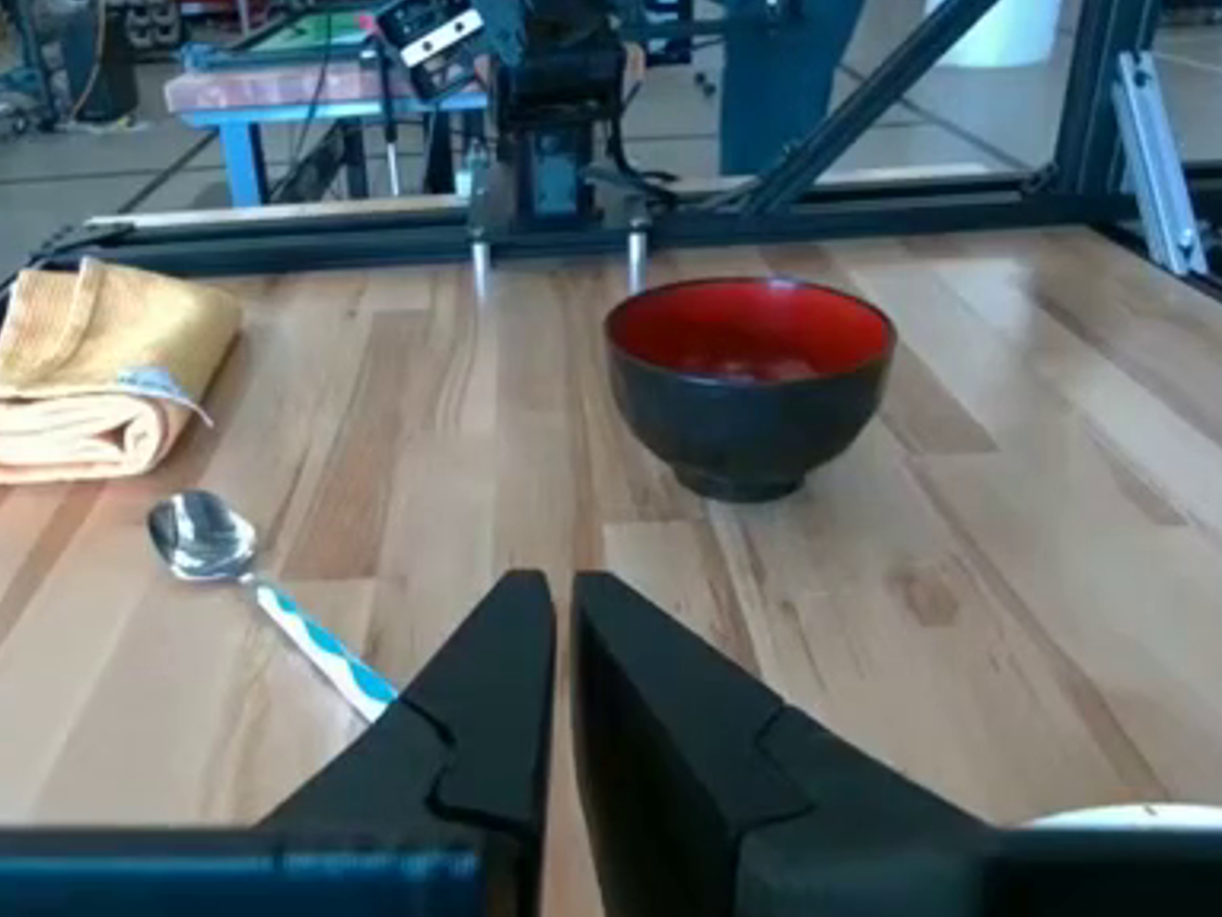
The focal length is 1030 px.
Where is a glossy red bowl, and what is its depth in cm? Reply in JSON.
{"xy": [746, 355], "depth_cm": 46.4}
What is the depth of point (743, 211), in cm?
71.9
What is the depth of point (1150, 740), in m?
0.30
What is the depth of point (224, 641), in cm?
36.7
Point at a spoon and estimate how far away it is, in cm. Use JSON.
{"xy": [202, 536], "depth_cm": 41.4}
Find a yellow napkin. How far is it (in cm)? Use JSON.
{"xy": [74, 409], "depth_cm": 46.0}
